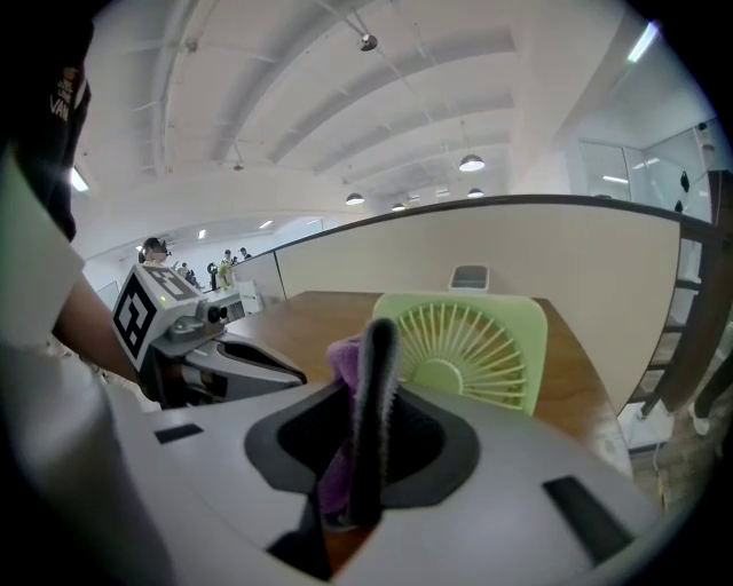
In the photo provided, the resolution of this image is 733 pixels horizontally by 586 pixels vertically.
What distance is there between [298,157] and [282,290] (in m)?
4.565

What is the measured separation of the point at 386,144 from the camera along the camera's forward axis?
11.643 feet

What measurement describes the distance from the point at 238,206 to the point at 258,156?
1.332m

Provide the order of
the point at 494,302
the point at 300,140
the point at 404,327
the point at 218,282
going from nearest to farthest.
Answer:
the point at 494,302
the point at 404,327
the point at 218,282
the point at 300,140

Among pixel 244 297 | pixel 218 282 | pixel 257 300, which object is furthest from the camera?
pixel 218 282

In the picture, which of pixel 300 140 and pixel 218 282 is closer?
pixel 218 282

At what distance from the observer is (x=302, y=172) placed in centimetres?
424.6

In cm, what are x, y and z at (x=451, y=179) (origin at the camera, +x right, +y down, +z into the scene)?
(262.8, -363.3, 456.9)

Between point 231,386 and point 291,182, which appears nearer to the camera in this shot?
point 231,386

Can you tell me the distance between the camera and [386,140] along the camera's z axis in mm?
3385

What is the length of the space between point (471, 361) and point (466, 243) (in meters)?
0.437

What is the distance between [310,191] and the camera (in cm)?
459.0

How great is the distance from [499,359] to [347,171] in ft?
19.336

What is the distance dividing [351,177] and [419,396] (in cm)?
618.1

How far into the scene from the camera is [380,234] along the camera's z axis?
22.64 inches

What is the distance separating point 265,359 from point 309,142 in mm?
4926

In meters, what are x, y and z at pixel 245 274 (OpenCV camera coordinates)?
(-1.138, -0.180, 1.392)

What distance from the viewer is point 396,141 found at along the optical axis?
3.418m

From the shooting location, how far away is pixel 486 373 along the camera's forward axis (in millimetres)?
90

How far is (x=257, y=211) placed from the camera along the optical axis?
3.685m

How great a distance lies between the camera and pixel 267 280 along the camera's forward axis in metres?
1.158

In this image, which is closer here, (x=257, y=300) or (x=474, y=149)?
(x=257, y=300)

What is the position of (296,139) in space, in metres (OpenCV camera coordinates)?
(-1.659, -3.528, 2.972)
